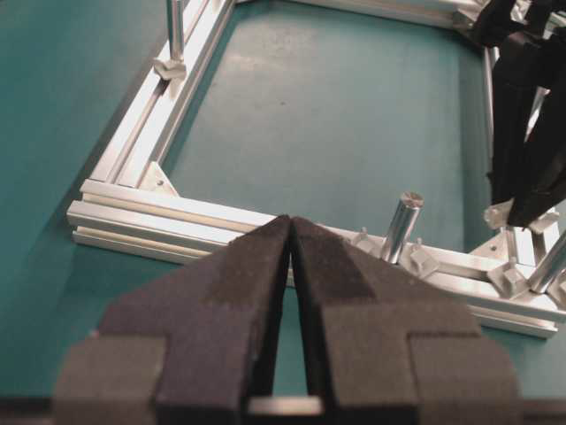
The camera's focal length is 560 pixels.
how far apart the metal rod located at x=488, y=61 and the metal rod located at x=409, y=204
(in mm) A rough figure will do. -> Roughly 278 millimetres.
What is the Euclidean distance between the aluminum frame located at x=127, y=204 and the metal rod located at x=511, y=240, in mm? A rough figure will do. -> Roughly 244 millimetres.
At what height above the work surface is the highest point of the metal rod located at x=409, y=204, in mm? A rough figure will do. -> Roughly 77 millimetres.
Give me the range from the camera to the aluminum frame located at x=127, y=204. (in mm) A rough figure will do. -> Roughly 349 millimetres.
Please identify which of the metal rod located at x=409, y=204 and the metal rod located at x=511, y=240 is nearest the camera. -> The metal rod located at x=409, y=204.
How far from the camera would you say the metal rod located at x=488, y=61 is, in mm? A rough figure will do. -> Roughly 509 millimetres.
